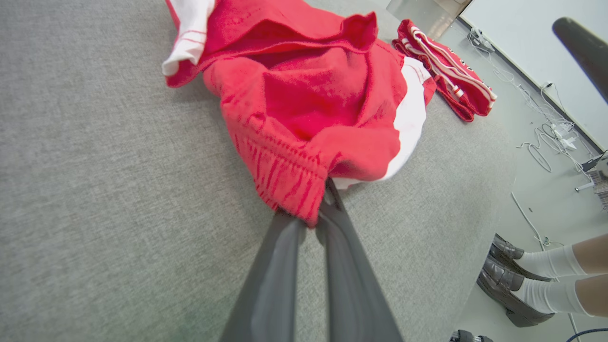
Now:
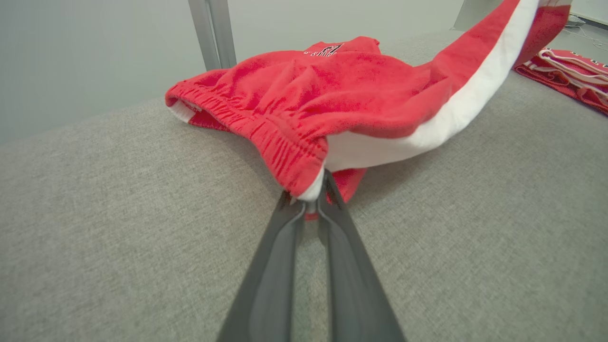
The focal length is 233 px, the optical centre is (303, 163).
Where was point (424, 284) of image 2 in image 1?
[167, 177]
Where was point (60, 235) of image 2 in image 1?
out of view
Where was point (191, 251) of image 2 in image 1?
out of view
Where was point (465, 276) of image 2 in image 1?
[217, 181]
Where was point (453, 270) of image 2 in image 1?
[208, 174]
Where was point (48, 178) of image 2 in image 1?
out of view
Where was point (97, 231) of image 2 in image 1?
out of view
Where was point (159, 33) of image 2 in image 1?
out of view
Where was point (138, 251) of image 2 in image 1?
out of view
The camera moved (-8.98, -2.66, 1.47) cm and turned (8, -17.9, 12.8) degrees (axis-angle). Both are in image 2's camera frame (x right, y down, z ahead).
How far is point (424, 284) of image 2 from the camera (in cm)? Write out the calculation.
In image 1: (167, 177)
Lens distortion: small
Corrected for the turn = (167, 177) rotated by (-8, 17.9, -12.8) degrees = (258, 226)
Shift in x = 258 - 424 = -166 px
Pixels from centre = 258 - 303 = -45 px
Depth = (focal length · move right - pixels from centre · move ahead) / shift = (233 · (-8.98) - (-45) · 1.47) / (-166) = (-2092.34 - (-66.15)) / (-166) = -2026.19 / (-166) = 12.2 cm
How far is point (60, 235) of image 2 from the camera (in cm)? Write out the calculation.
In image 1: out of view, so can't triangulate
Depth by eye ≈ 12.9 cm
